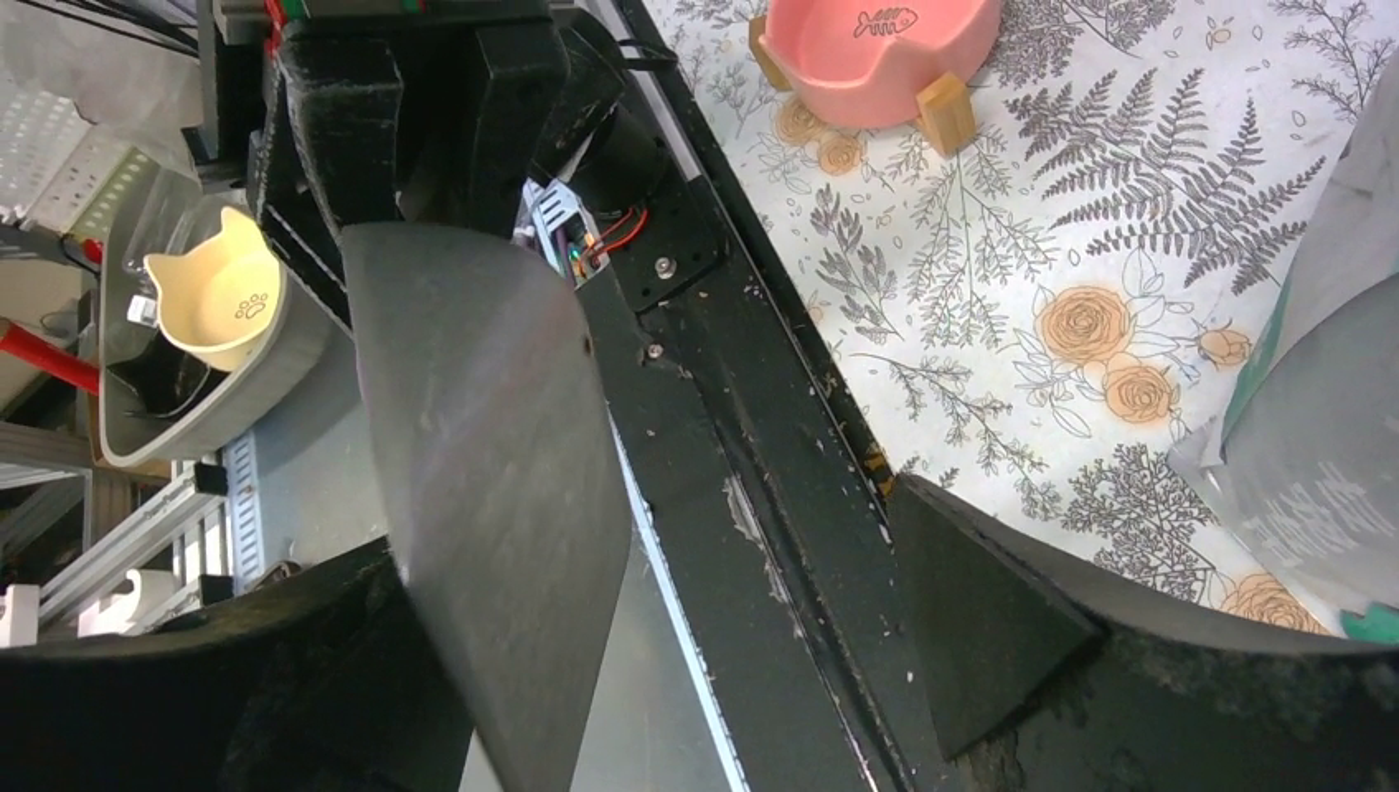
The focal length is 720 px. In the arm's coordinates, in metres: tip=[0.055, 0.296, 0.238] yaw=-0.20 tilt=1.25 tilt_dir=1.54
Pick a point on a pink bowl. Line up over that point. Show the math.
Pink bowl: at (896, 45)
Going straight down, the gripper lands at: (932, 579)
Gap right in the picture: about 0.025 m (as if seen from straight overhead; perspective puts the point's pixel left of the landing spot)
Gap up in the picture: about 0.245 m
Picture right, in the arm's axes = (cos(yaw), sin(yaw)) = (cos(-0.20), sin(-0.20)) = (0.980, -0.199)
Picture up, in the arm's axes = (-sin(yaw), cos(yaw)) = (0.199, 0.980)
Move = gap right * picture right + gap up * picture up = 0.025 * (0.980, -0.199) + 0.245 * (0.199, 0.980) = (0.073, 0.235) m
Goal = tip + move = (0.055, 0.296) + (0.073, 0.235) = (0.128, 0.531) m
Length of the move = sqrt(0.073^2 + 0.235^2) = 0.246 m
Lined up to begin with (within 0.02 m)? 0.246 >= 0.02, so no
